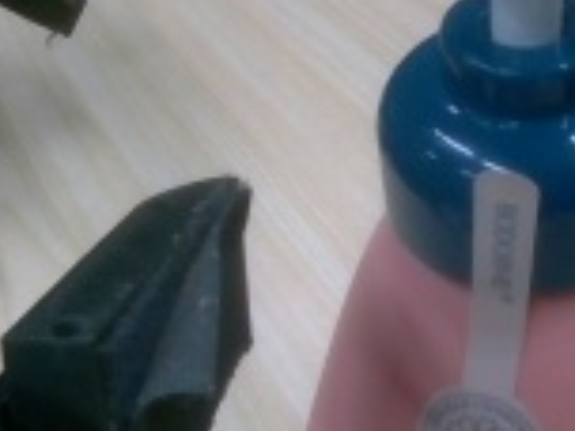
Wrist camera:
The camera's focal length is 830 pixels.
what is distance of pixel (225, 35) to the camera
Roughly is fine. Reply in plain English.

The estimated depth of pixel (225, 35) from the camera is 36 centimetres.

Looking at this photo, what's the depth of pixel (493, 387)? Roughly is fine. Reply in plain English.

From the viewpoint of this photo, pixel (493, 387) is 10 centimetres away.

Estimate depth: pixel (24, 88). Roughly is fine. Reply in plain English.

In camera coordinates, pixel (24, 88) has a depth of 36 centimetres.

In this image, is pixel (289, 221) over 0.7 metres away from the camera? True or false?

False.

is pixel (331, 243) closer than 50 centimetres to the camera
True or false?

True.

